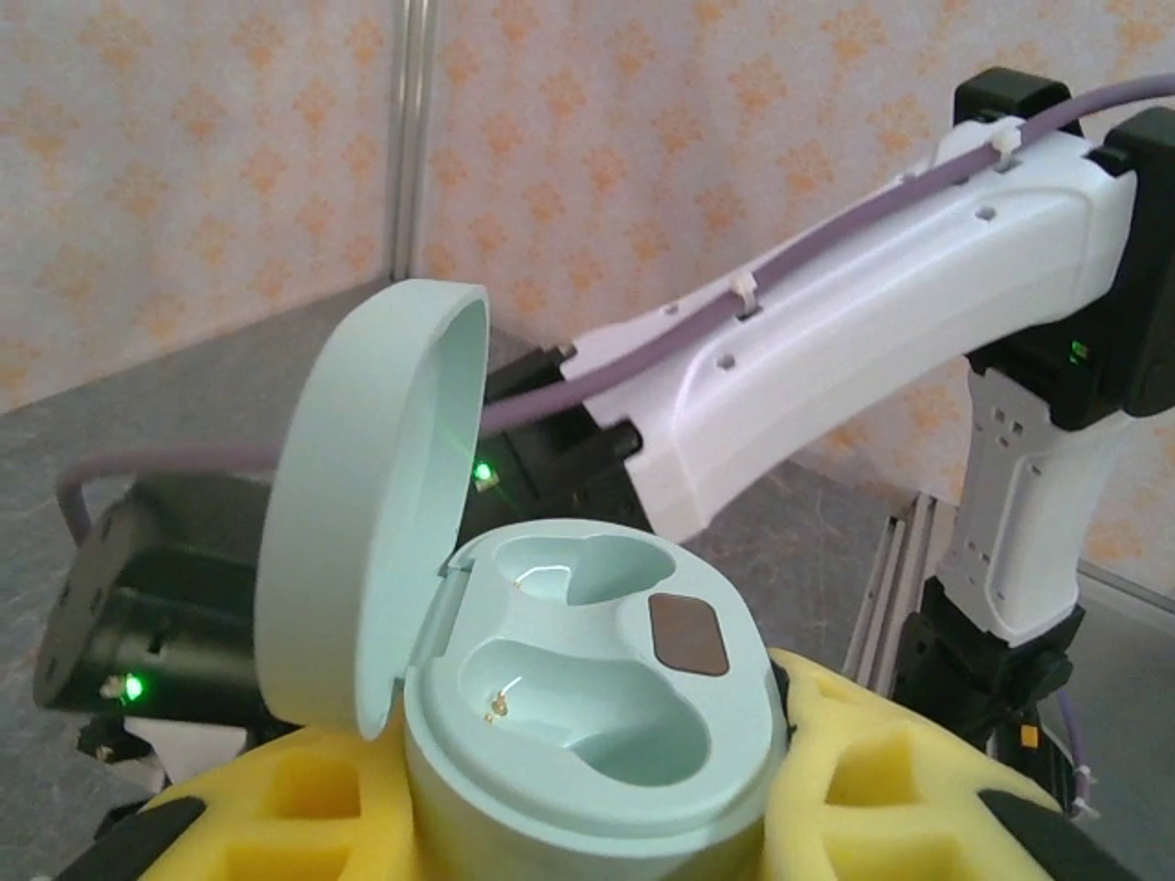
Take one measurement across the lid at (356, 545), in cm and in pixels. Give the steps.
Physical size ≈ 4.4 cm
Endpoints: (316, 723), (417, 281)
Apparent size = √((417 - 316)² + (723 - 281)²) = 453 px
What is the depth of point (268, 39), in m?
0.703
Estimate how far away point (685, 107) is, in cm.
74.8
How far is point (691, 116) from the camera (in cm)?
74.9
